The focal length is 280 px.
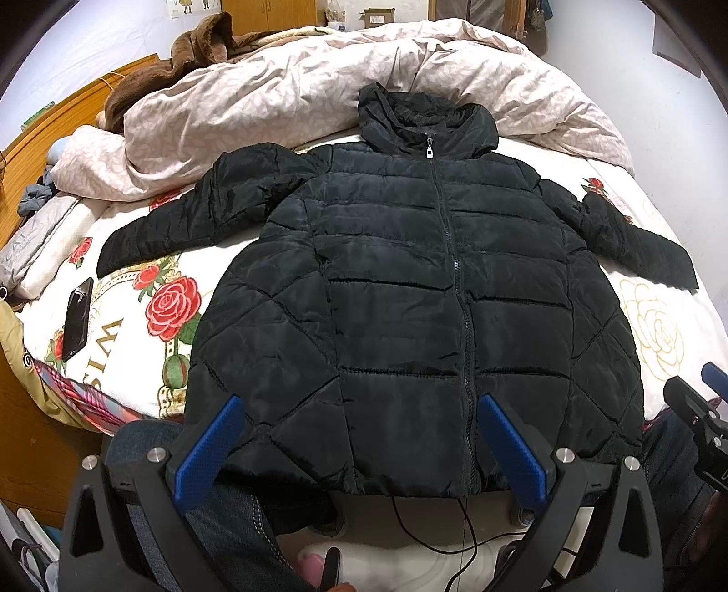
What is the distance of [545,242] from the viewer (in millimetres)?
303

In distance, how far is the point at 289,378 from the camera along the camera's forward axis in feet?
0.673

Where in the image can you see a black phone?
(78, 319)

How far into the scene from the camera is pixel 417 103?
52.3 centimetres

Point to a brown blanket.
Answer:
(191,50)

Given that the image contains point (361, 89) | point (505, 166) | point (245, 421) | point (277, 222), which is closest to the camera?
point (245, 421)

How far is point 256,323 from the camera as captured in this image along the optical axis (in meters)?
0.226

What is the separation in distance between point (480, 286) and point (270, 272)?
211 millimetres

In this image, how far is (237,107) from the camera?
384 mm

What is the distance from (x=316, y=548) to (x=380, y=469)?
474 millimetres

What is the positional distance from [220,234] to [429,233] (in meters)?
0.282

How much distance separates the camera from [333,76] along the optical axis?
42.1cm

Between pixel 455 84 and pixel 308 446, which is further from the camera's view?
pixel 455 84

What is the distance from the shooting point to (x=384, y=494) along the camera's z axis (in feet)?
0.620

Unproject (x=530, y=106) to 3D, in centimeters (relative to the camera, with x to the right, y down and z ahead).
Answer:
(43.6, -52.8, 47.0)

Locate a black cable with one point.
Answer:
(435,549)

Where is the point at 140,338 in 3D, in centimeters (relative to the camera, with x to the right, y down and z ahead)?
(-27.8, 3.3, 27.4)

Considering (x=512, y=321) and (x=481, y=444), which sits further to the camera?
(x=512, y=321)

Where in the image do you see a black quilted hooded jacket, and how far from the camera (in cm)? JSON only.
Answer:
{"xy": [410, 296], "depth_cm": 25.7}

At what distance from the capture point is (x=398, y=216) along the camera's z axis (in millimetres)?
331

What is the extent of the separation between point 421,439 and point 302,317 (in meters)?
0.142

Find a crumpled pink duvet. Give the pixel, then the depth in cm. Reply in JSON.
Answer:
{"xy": [319, 82], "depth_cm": 42.0}
